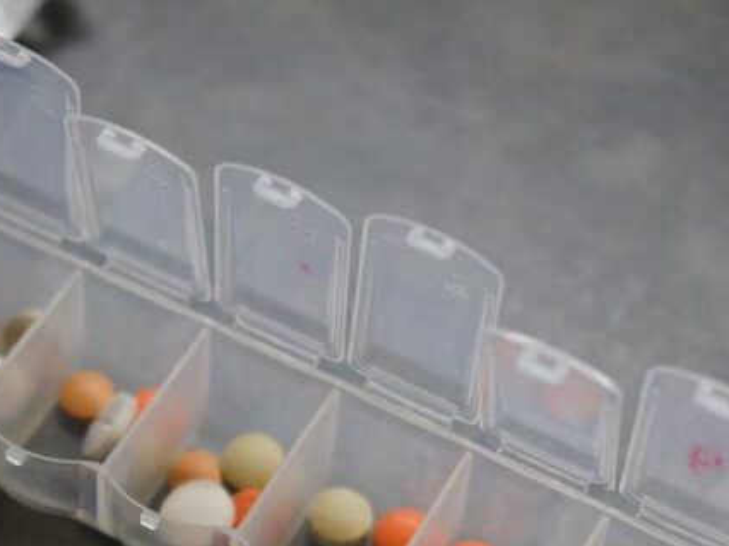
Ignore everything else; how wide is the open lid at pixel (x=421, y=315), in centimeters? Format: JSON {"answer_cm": 1.9}
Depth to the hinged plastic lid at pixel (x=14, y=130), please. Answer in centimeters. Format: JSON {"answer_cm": 44.2}
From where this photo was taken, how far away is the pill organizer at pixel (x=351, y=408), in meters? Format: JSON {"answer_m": 0.440}
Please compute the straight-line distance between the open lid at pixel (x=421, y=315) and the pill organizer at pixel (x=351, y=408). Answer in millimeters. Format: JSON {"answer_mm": 19}
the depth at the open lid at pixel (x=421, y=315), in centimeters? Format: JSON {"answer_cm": 42.8}
